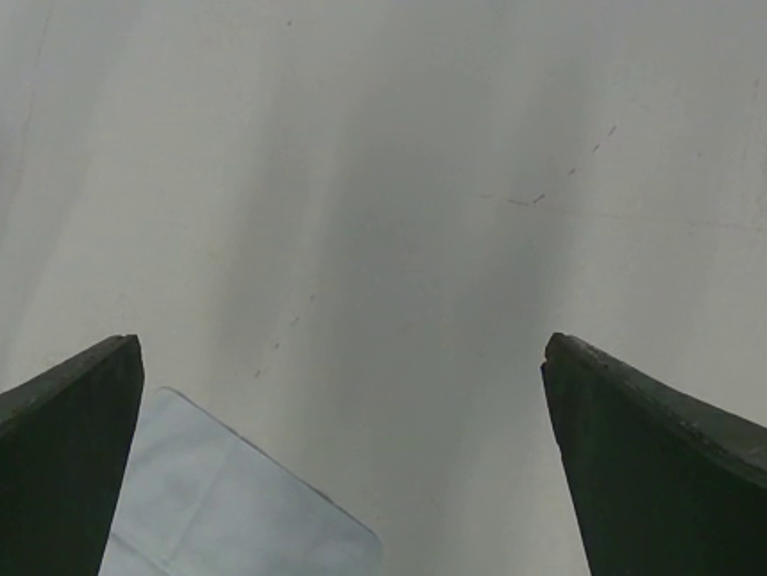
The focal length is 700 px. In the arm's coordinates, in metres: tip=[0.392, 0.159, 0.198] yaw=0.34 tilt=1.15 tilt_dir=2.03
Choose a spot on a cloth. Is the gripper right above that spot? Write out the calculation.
Cloth: pixel (236, 569)
Going straight down, the gripper lands at: (442, 383)
Offset right in the picture ≈ -0.099 m
Offset up in the picture ≈ -0.084 m
Picture right, in the arm's axes = (cos(yaw), sin(yaw)) = (cos(0.34), sin(0.34)) = (0.943, 0.333)
Picture up, in the arm's axes = (-sin(yaw), cos(yaw)) = (-0.333, 0.943)
Move = offset right * picture right + offset up * picture up = -0.099 * (0.943, 0.333) + (-0.084) * (-0.333, 0.943) = (-0.065, -0.112) m
New position = tip + move = (0.392, 0.159) + (-0.065, -0.112) = (0.327, 0.047) m
Length of the move = sqrt((-0.065)^2 + (-0.112)^2) = 0.129 m
Lined up (within 0.02 m)? 0.129 >= 0.02, so no
